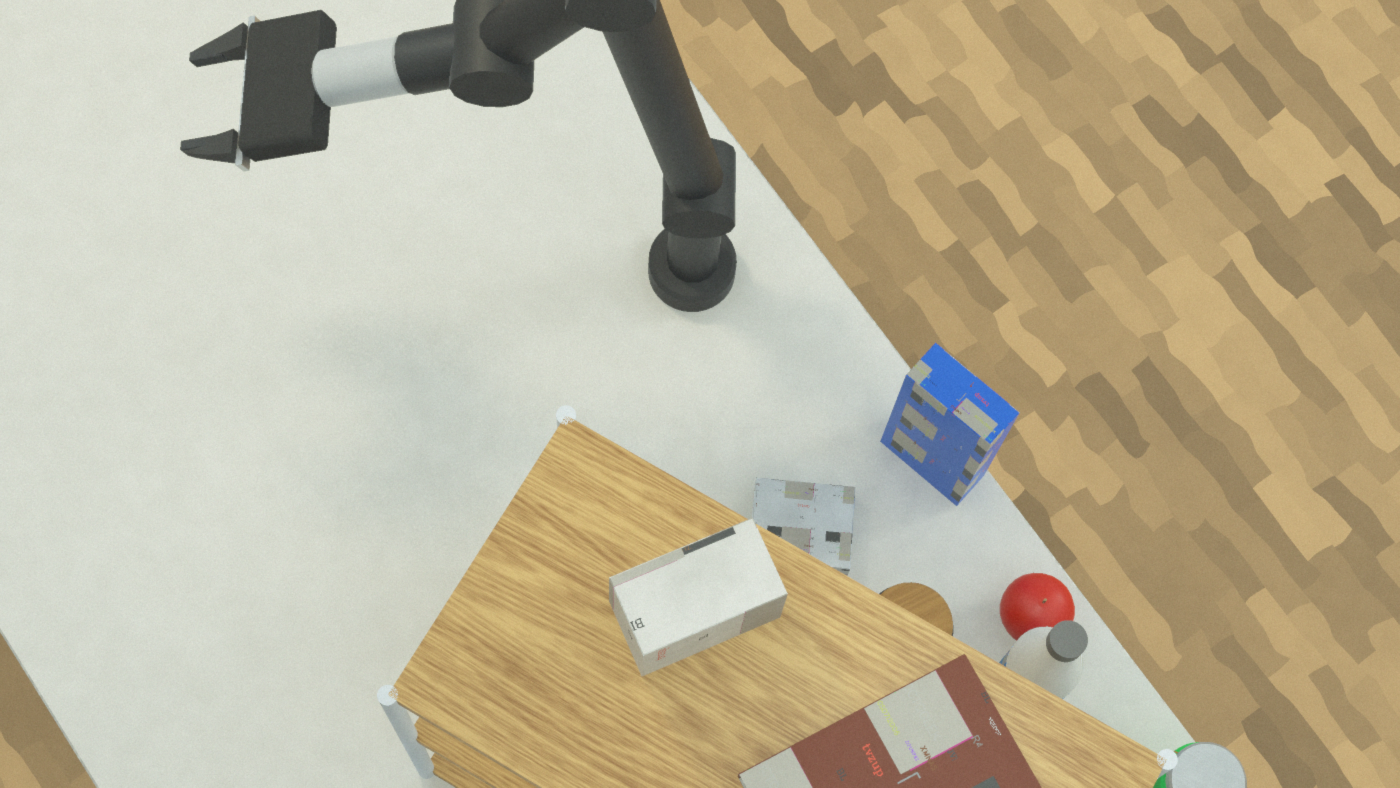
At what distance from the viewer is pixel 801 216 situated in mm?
2799

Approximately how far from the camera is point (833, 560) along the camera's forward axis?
1.979 m

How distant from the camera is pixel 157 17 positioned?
2149mm

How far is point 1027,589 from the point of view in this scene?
1.948m

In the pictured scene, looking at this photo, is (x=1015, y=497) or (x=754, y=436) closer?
(x=754, y=436)

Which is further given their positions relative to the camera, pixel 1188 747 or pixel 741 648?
pixel 1188 747

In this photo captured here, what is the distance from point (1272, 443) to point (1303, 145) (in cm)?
40.2

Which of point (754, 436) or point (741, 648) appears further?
point (754, 436)

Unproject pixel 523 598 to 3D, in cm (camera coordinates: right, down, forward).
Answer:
(-12.7, 14.8, 162.7)

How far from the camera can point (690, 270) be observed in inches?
79.47

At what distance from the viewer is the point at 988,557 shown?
201.4 cm

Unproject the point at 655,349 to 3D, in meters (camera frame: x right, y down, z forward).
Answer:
(-0.041, -0.041, 2.063)

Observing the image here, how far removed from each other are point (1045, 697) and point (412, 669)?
0.454 metres

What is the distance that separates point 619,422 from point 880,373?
24.4 centimetres

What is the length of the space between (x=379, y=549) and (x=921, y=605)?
0.484 meters

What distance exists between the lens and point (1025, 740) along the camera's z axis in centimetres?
160.8

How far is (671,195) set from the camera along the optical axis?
73.90 inches
